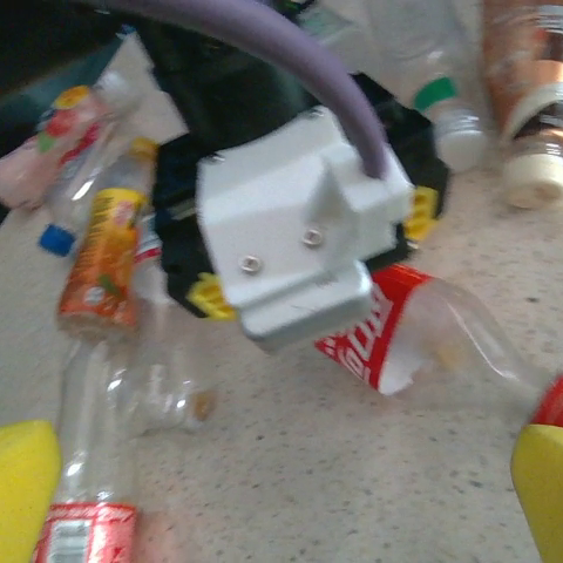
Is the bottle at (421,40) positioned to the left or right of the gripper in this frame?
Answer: right
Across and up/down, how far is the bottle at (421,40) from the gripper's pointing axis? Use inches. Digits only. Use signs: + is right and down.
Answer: (3.5, -3.1)
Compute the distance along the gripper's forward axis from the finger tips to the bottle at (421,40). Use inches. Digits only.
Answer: 10.8
